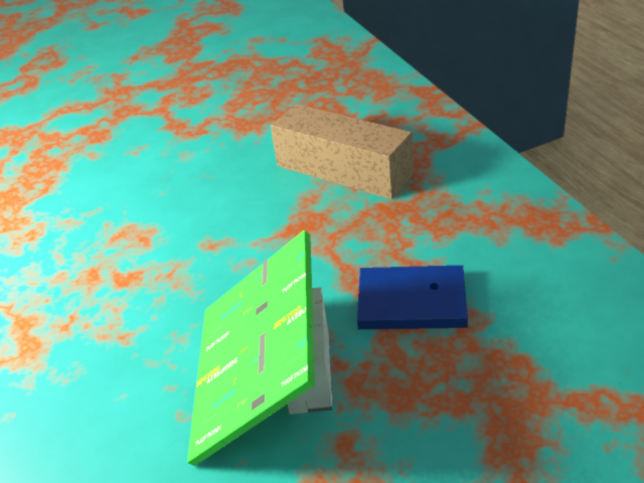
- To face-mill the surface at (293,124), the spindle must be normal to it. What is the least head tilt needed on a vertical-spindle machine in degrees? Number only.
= 0
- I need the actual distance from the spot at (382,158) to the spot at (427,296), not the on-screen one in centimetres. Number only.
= 17
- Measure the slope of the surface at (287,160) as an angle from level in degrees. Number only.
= 90
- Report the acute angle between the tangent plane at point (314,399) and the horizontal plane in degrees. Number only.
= 90
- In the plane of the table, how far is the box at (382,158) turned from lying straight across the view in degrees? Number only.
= 33
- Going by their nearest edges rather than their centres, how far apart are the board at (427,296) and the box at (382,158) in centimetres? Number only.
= 12
